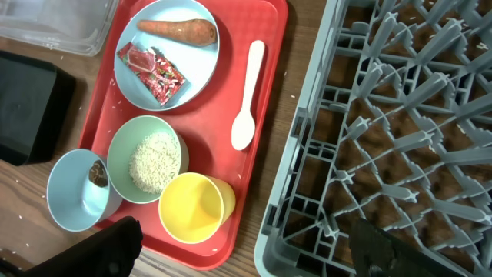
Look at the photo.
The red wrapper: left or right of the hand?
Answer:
left
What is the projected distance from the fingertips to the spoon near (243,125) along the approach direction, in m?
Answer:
0.247 m
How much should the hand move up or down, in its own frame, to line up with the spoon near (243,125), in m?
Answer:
0.057 m down
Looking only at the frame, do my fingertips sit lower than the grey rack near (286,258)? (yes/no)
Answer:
no
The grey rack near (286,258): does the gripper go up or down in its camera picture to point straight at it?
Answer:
down
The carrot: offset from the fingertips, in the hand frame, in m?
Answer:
0.073 m left, 0.061 m up, 0.315 m forward
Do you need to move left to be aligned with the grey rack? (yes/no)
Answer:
no
